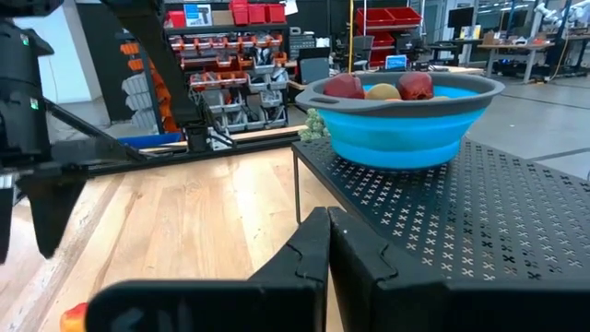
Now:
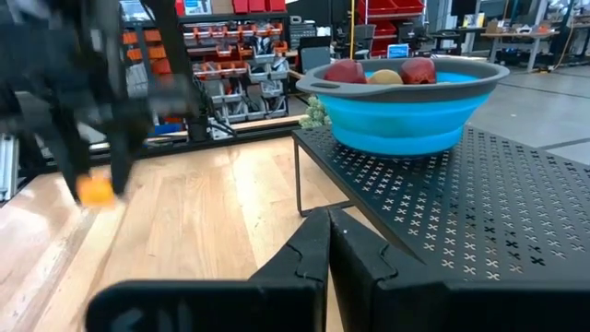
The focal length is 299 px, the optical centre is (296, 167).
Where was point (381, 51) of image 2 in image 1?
[379, 61]
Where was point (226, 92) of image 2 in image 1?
[225, 102]
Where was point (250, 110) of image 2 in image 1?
[249, 119]
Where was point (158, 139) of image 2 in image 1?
[157, 149]
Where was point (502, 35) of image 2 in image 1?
[499, 47]
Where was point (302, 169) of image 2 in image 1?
[302, 180]
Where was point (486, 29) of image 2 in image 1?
[482, 41]
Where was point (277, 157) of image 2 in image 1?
[277, 168]
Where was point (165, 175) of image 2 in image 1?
[164, 186]
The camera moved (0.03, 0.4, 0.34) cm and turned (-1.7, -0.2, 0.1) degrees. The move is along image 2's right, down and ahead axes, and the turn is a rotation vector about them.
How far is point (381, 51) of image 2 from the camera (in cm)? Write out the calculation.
Same point in image 1: (379, 61)
Lens distortion: small
With the camera's turn undone = (379, 61) rotated by (1.7, 0.2, -0.1) degrees = (381, 51)
Disparity in x = 381 - 381 = 0 px, too small to triangulate
Depth ~ 377.7 cm
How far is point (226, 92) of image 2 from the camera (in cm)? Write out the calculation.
Same point in image 1: (225, 102)
Lens distortion: small
With the camera's turn undone = (225, 102) rotated by (1.7, 0.2, -0.1) degrees = (225, 93)
Disparity in x = 225 - 226 = -1 px, too small to triangulate
Depth ~ 232.9 cm
